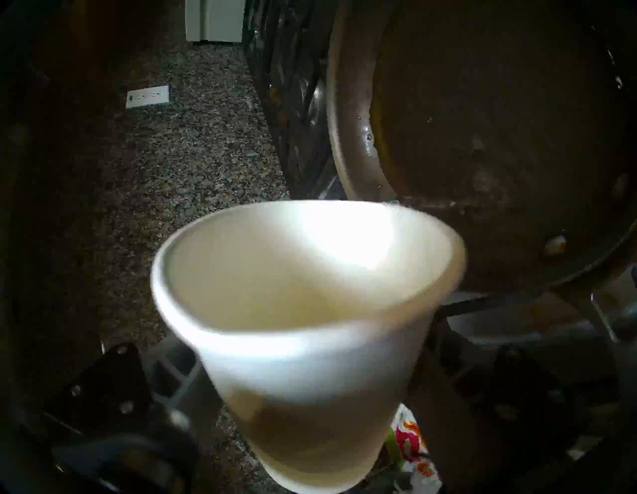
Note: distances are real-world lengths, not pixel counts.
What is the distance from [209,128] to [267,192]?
22.3 centimetres

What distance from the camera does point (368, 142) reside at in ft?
0.624

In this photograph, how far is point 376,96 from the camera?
177 mm

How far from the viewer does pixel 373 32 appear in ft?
0.491

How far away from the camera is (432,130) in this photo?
5.89 inches

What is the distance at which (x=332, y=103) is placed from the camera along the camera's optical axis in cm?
18.9

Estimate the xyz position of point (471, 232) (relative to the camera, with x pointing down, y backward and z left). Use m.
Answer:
(-0.009, -0.127, -0.085)

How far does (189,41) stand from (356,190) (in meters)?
0.888

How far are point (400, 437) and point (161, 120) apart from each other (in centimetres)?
79.2

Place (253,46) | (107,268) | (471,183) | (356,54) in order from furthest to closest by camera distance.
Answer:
(253,46) → (107,268) → (356,54) → (471,183)

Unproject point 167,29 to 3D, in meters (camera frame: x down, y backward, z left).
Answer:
(-0.754, -0.643, 0.520)

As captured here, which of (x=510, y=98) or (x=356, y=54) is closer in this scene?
(x=510, y=98)

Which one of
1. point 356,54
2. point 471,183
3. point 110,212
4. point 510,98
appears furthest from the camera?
point 110,212

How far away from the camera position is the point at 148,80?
1.804 ft

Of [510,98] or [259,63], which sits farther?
[259,63]

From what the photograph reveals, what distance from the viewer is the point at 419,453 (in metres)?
0.276

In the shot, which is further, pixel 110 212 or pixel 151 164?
pixel 151 164

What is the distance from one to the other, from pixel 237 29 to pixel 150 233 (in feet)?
2.284

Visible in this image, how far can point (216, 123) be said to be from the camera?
1.839 ft

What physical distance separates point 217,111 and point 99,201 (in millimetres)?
352

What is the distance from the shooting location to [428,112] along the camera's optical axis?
149 millimetres

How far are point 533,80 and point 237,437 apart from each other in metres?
0.537

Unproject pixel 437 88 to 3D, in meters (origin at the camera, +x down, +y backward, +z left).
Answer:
(-0.101, -0.138, -0.076)
